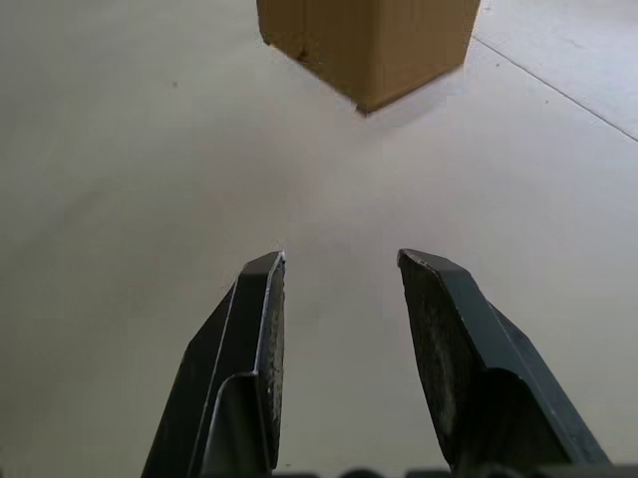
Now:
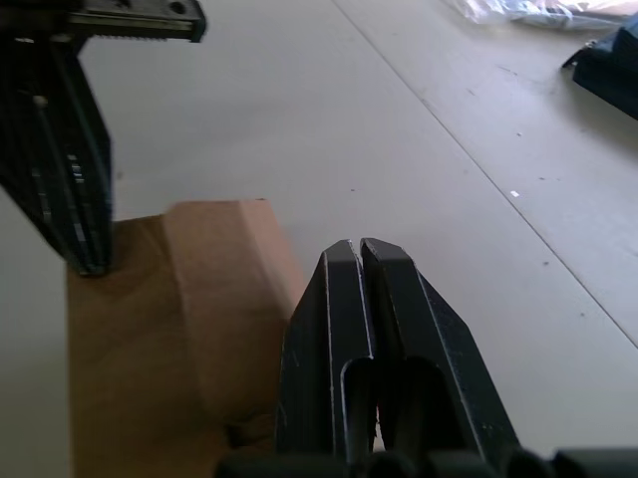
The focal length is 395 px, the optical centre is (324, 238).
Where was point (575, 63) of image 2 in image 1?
out of view
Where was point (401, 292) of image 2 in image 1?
on the gripper
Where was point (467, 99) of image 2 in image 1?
out of view
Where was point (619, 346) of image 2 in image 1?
[575, 92]
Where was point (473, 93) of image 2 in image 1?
out of view
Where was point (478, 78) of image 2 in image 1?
out of view
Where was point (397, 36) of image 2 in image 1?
out of view
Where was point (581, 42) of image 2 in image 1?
out of view
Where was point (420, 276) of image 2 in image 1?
on the gripper
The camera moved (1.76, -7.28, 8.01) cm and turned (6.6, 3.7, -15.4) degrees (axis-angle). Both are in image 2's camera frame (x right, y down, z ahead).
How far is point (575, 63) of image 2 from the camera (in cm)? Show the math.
In image 1: out of view, so can't triangulate
Depth by eye ≈ 35.2 cm
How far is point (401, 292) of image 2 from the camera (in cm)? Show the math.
In image 1: it moves with the camera, so can't triangulate
Depth by eye ≈ 7.0 cm
